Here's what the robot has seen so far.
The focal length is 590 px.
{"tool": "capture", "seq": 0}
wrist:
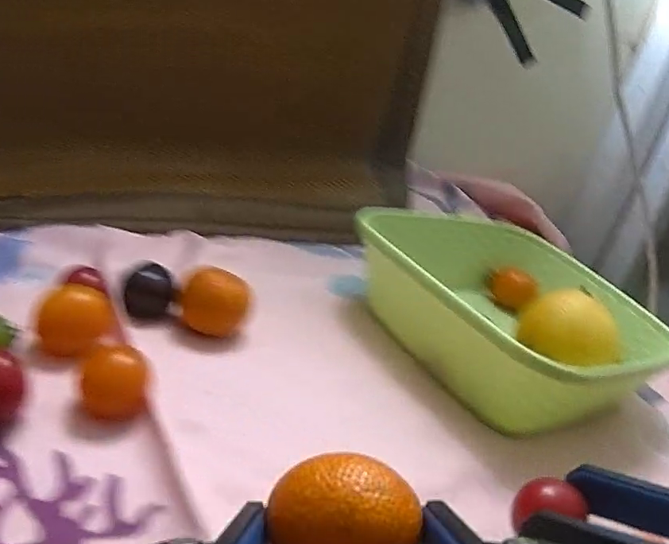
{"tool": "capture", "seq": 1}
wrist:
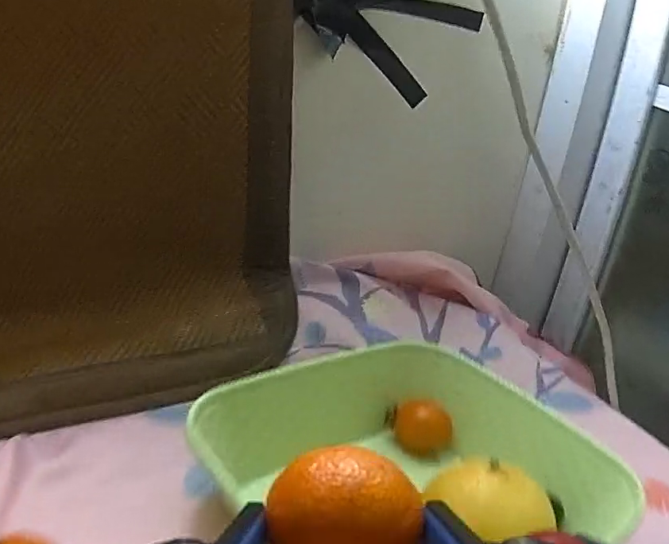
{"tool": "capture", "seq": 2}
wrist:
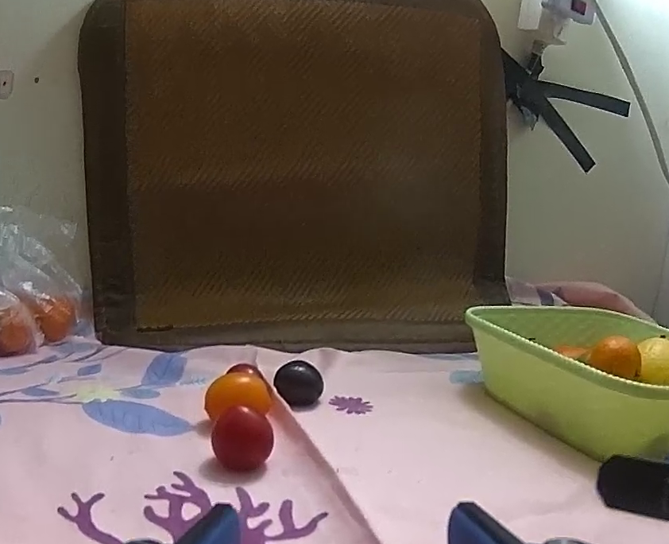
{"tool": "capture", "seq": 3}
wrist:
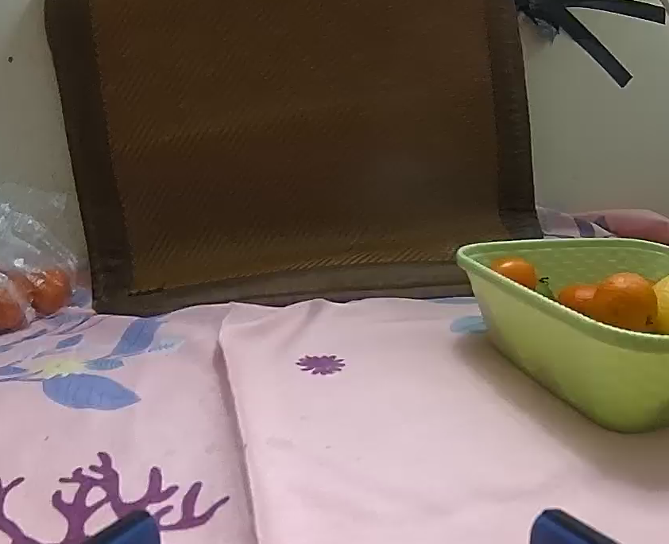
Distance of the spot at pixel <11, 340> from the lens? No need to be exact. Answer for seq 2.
39 centimetres.
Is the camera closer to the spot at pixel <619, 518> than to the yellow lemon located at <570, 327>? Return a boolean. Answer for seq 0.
True
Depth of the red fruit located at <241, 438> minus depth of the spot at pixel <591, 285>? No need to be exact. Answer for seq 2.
-35 centimetres.
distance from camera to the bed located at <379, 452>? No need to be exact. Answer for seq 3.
23 centimetres.
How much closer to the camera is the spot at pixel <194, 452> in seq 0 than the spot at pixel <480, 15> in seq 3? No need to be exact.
25 centimetres.
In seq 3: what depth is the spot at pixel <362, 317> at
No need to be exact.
38 centimetres.
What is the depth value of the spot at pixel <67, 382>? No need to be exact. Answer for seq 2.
34 centimetres.
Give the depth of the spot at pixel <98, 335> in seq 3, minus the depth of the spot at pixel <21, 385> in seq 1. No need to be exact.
6 centimetres.
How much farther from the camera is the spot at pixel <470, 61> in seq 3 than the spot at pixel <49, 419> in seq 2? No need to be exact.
18 centimetres.
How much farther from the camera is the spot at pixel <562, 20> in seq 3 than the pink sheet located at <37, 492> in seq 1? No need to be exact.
23 centimetres.
